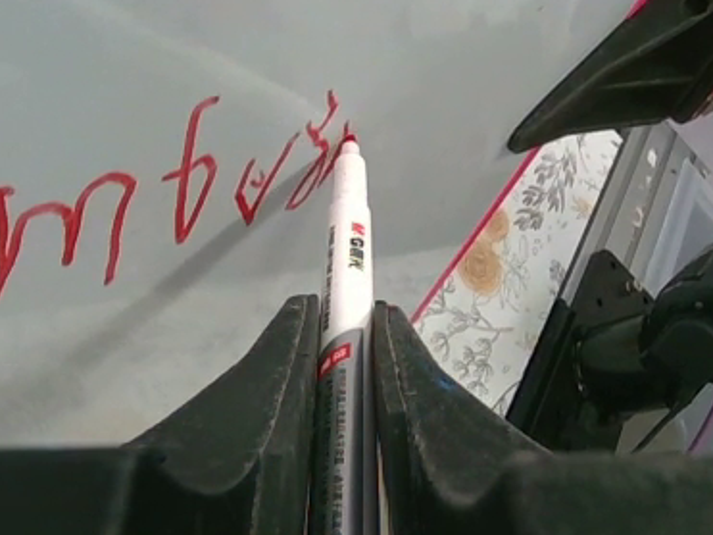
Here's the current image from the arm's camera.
Is point (79,126) nearer the camera than point (435,458), or is it the reverse? Reply in plain English.
Answer:
Weighing point (79,126) against point (435,458) for camera distance, the nearer is point (435,458).
Can you tell how far point (441,237) is from the camera in centimeters? Reply in plain English.
Answer:
Seen from the camera, point (441,237) lies at a depth of 31.8 centimeters.
Please determine how far apart point (564,76) and point (362,289) are. [centimeters] Reply in plain English.
Answer:
The distance of point (564,76) from point (362,289) is about 16.4 centimeters.
